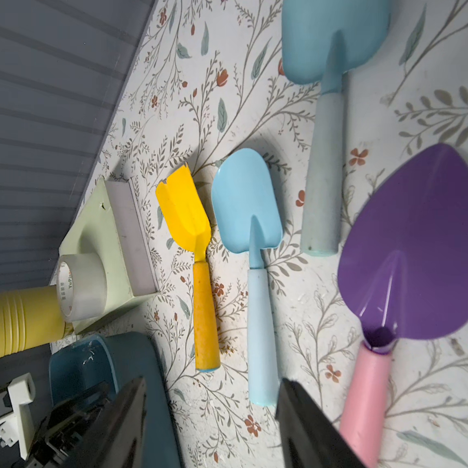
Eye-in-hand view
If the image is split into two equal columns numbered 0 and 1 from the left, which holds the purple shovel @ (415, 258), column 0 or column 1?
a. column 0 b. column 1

b

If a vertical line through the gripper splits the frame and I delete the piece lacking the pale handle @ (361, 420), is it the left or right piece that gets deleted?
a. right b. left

b

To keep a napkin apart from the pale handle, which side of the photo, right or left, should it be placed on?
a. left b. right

a

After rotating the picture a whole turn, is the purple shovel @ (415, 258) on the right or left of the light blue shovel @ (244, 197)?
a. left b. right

b

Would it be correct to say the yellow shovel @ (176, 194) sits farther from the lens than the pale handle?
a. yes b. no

a

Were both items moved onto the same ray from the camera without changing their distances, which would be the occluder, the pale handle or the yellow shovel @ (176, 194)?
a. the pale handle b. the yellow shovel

a

